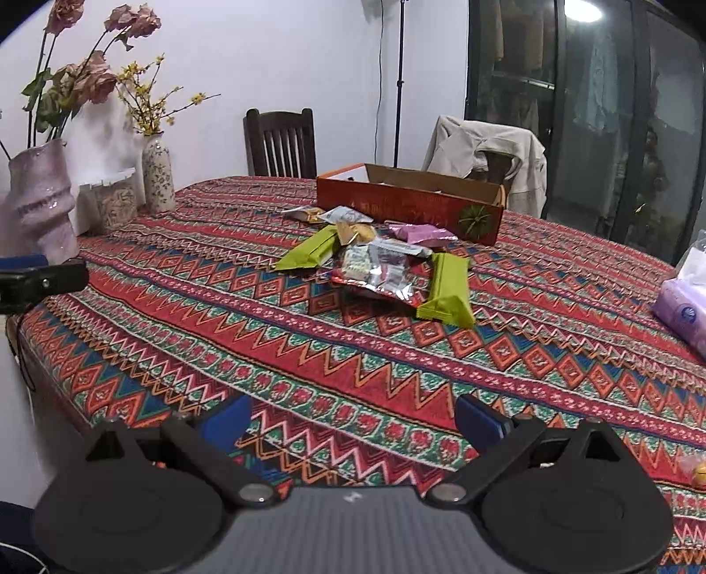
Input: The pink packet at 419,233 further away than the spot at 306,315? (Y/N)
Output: Y
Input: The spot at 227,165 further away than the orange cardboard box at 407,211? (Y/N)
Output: Y
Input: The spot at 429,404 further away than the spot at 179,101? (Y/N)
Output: N
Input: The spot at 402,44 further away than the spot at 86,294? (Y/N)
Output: Y
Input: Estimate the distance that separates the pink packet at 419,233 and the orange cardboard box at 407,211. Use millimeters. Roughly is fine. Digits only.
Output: 92
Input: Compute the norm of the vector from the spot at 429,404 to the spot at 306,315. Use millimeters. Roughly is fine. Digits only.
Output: 148
